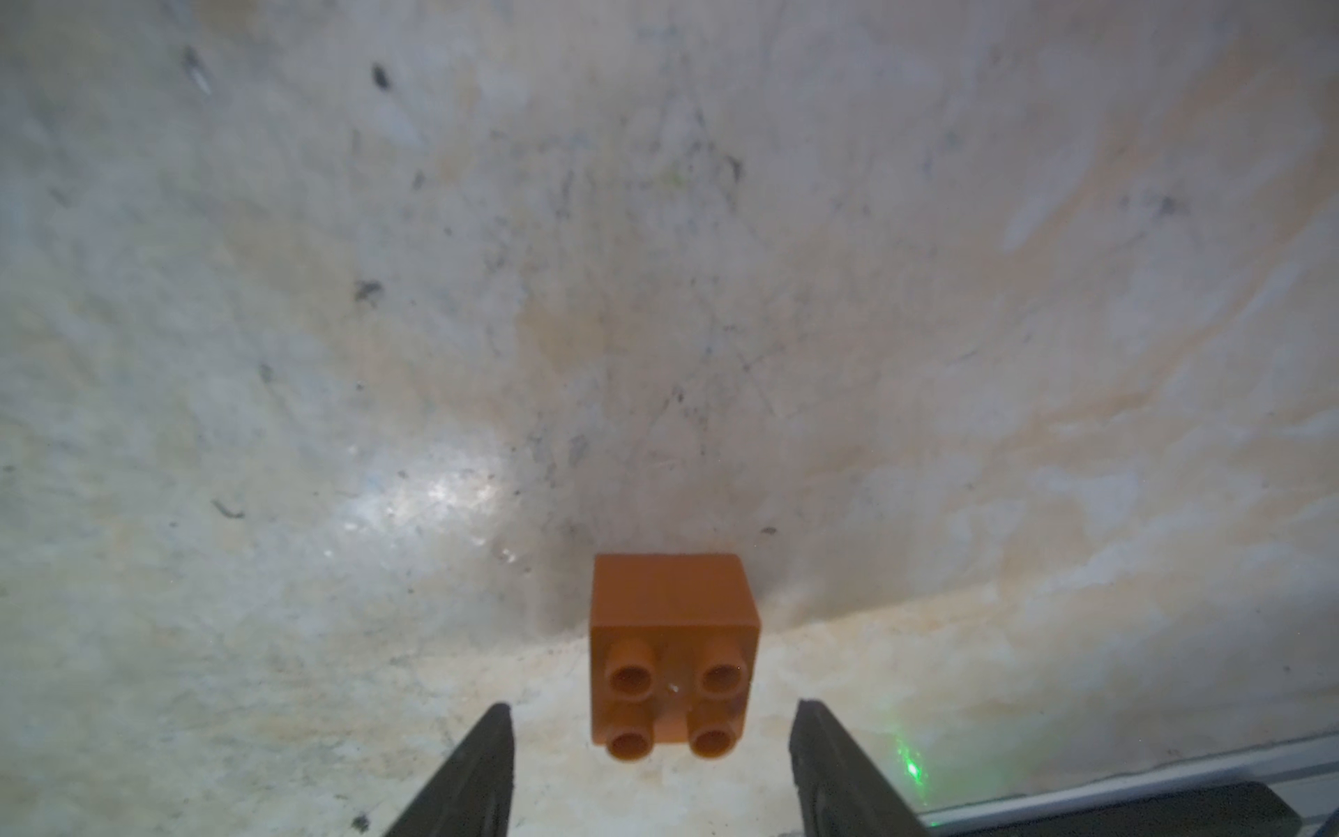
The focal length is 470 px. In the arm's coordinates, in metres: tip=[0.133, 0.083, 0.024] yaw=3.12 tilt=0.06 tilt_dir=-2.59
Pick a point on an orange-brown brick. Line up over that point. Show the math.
Orange-brown brick: pixel (674, 653)
Where the gripper would land: (664, 712)
Error right in the picture ≈ 0.002 m
Error up in the picture ≈ 0.017 m
Picture right, in the arm's axes = (cos(yaw), sin(yaw)) = (cos(3.12), sin(3.12)) = (-1.000, 0.022)
Picture up, in the arm's axes = (-sin(yaw), cos(yaw)) = (-0.022, -1.000)
Move = error right · picture right + error up · picture up = 0.002 · (-1.000, 0.022) + 0.017 · (-0.022, -1.000) = (-0.002, -0.017) m
Target = tip + move = (0.133, 0.083) + (-0.002, -0.017) = (0.131, 0.066) m
Length of the move = √((-0.002)² + (-0.017)²) = 0.017 m
Already lined up (within 0.02 m)? 0.017 < 0.02, so yes
